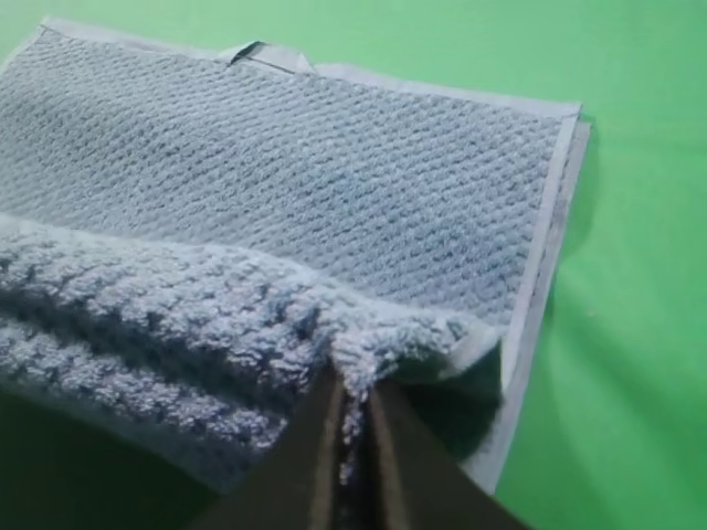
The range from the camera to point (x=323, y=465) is 79mm.
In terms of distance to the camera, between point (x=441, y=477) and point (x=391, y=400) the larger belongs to point (x=391, y=400).
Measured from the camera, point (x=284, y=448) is 84mm away.
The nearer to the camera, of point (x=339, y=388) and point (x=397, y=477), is point (x=397, y=477).
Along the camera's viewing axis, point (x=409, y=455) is 82mm out.
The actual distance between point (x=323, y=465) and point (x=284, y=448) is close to 8mm.
